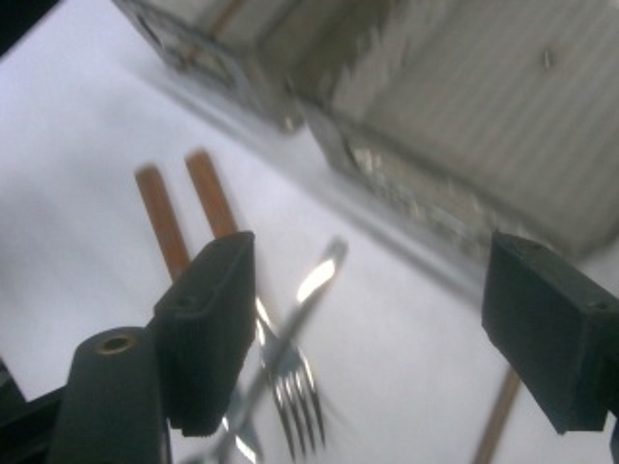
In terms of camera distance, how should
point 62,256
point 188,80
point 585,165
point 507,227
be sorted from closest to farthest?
point 507,227, point 585,165, point 62,256, point 188,80

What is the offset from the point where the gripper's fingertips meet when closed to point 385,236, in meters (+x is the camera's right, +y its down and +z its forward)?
(0.029, -0.004, 0.127)

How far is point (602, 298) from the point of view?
6.7cm

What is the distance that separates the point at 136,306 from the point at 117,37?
247mm

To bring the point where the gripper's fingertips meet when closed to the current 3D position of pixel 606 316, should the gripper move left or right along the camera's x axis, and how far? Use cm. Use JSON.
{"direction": "right", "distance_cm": 3.1}

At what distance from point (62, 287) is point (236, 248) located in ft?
0.846

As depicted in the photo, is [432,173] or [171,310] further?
[432,173]

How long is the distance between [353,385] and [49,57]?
393mm

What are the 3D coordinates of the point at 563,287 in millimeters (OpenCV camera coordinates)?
(45, 10, 71)

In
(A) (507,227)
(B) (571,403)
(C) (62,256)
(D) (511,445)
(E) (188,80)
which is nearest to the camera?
(B) (571,403)

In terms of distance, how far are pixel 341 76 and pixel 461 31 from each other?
3.97 inches

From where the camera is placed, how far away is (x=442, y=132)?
9.78 inches

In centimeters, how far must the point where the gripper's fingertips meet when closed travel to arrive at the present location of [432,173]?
6.9

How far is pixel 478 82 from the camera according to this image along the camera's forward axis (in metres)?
0.253

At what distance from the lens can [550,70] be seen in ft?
0.792

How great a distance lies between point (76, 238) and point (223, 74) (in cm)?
15.7

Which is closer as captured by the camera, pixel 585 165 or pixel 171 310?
pixel 171 310

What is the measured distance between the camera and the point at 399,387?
20.9 centimetres

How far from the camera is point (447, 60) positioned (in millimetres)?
265

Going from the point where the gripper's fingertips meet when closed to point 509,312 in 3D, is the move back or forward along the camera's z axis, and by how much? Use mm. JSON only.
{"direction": "back", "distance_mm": 25}

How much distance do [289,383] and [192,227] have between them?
120 millimetres

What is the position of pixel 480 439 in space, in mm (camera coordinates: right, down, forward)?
(80, 97, 190)

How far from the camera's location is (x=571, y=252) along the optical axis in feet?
0.451

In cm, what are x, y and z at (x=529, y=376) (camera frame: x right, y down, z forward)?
(4.4, 2.9, 8.1)

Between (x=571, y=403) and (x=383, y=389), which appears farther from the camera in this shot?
(x=383, y=389)

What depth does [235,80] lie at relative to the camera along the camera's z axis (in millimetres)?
259

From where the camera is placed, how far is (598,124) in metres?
0.222
